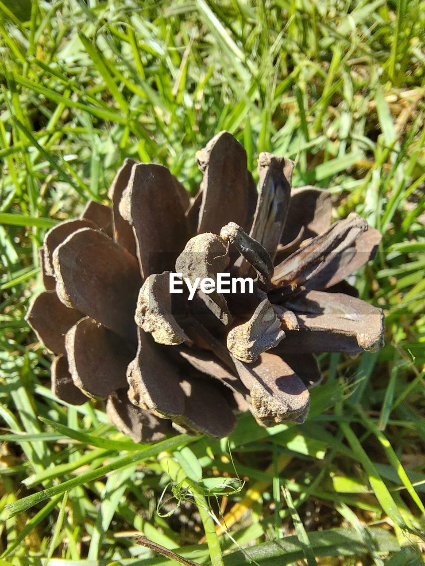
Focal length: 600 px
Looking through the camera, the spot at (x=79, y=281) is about 11.9 cm away.
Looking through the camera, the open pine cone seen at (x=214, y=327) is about 12.6 cm away.
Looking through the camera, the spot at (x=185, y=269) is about 10.9 cm away.
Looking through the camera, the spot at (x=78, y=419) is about 15.2 cm away.
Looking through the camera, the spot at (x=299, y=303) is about 12.5 cm away.
